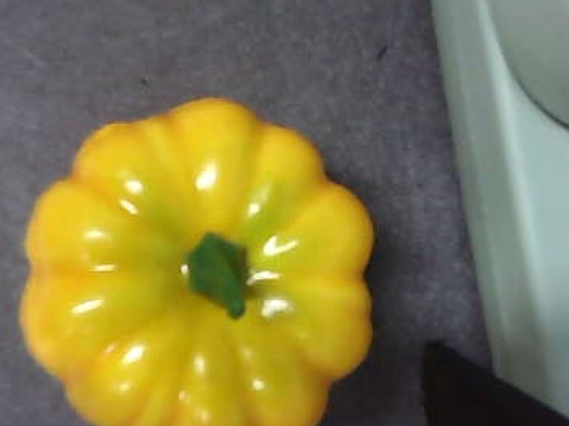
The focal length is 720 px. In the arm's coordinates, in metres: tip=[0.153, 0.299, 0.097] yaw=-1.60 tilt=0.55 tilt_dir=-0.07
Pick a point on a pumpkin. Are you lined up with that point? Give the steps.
Pumpkin: at (199, 278)
Where the gripper would land: (192, 362)
Error right in the picture ≈ 0.002 m
Error up in the picture ≈ 0.017 m
Picture right, in the arm's axes = (cos(yaw), sin(yaw)) = (cos(-1.60), sin(-1.60)) = (-0.029, -1.000)
Picture up, in the arm's axes = (-sin(yaw), cos(yaw)) = (1.000, -0.029)
Move = error right × picture right + error up × picture up = 0.002 × (-0.029, -1.000) + 0.017 × (1.000, -0.029) = (0.017, -0.002) m
Target = tip + move = (0.153, 0.299) + (0.017, -0.002) = (0.170, 0.297) m
Distance to move = √(0.017² + (-0.002)²) = 0.017 m
Lined up (within 0.02 m)? 0.017 < 0.02, so yes
